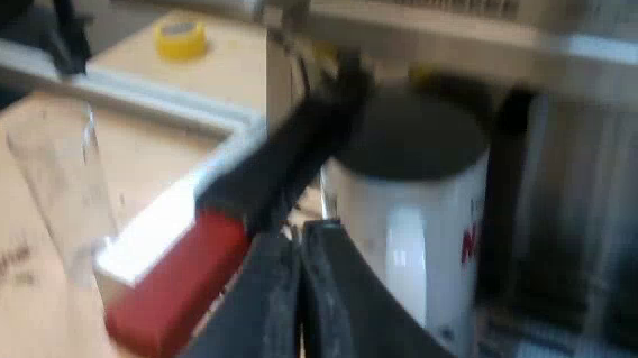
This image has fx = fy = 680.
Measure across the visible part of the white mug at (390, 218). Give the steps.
True size ≈ 7.1 cm
Endpoints: (338, 214), (480, 227)
Size in the image = √((480 − 338)² + (227 − 214)²) = 143 px
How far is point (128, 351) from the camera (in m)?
0.199
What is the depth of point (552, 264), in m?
0.374
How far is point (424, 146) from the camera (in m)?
0.326
